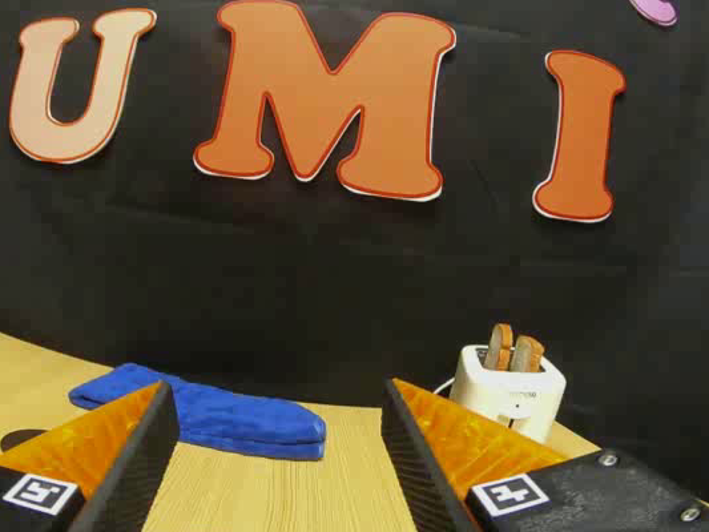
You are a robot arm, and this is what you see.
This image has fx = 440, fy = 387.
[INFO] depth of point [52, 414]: 0.428 m.
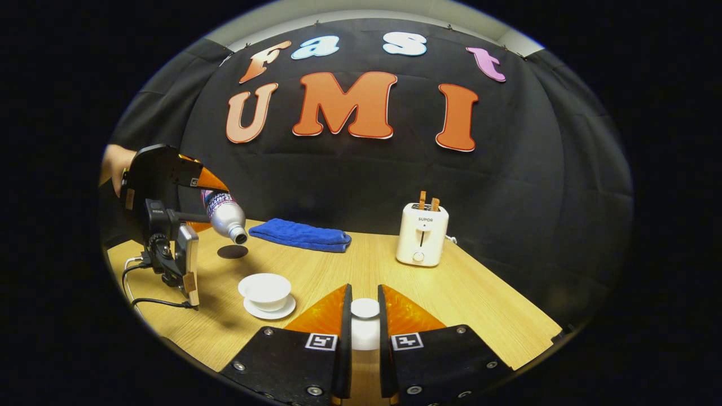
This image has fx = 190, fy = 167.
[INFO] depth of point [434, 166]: 0.576 m.
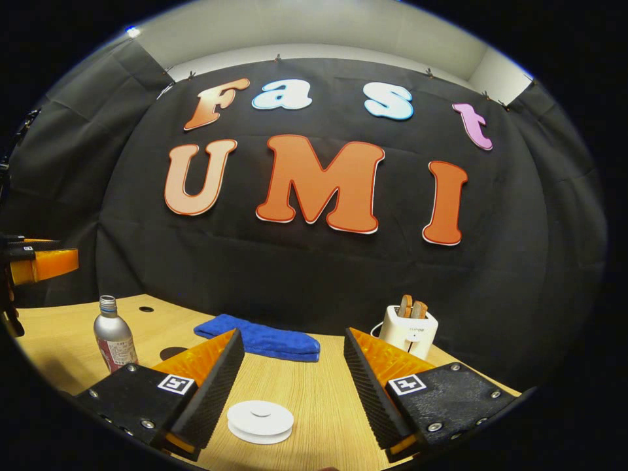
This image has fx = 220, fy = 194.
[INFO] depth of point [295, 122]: 0.631 m.
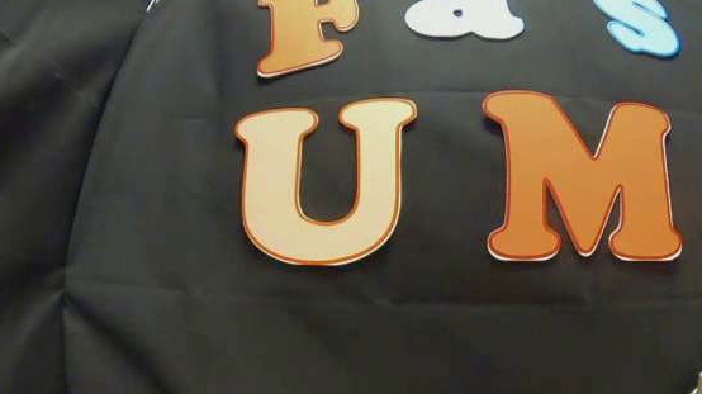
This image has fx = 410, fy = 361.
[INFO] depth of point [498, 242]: 0.617 m.
